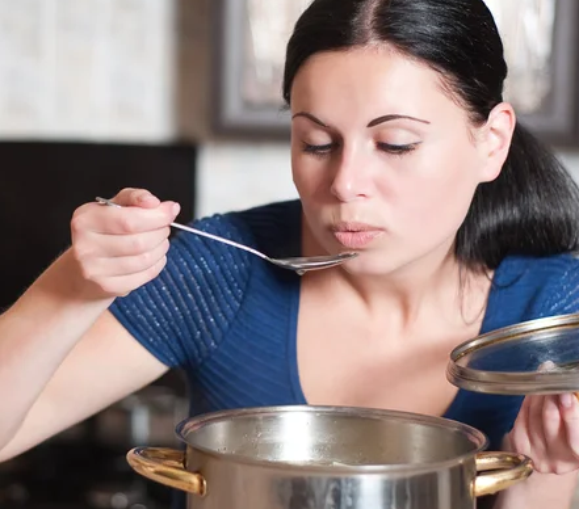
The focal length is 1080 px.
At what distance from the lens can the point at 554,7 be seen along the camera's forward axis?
2216 millimetres

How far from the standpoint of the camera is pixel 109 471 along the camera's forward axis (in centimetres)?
221

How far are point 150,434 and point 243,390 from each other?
3.47 feet

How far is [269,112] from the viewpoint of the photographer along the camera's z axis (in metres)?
2.26

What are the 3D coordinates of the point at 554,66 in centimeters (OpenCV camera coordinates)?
(55, -39, 223)

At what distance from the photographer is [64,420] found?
1.18 metres

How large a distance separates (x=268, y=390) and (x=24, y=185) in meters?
1.41

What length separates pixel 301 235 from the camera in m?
1.33

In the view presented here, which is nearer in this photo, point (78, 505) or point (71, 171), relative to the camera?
point (78, 505)

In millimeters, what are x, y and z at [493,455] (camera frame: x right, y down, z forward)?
(151, 150, 803)

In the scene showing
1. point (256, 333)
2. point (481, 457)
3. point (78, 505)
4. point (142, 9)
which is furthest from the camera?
point (142, 9)

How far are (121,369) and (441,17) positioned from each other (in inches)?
20.4

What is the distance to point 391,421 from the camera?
0.86 m

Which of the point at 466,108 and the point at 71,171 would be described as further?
the point at 71,171

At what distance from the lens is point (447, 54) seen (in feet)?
3.61

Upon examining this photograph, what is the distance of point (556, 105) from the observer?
2234 millimetres

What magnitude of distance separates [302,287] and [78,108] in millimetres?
1356

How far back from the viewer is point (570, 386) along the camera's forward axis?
2.44 feet

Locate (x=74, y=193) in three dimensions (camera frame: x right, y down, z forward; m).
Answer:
(-0.50, -0.14, 2.49)

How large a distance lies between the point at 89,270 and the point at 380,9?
416mm

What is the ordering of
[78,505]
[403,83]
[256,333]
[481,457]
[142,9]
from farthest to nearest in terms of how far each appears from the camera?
[142,9], [78,505], [256,333], [403,83], [481,457]

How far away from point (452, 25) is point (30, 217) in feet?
5.21

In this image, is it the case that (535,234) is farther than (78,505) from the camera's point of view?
No
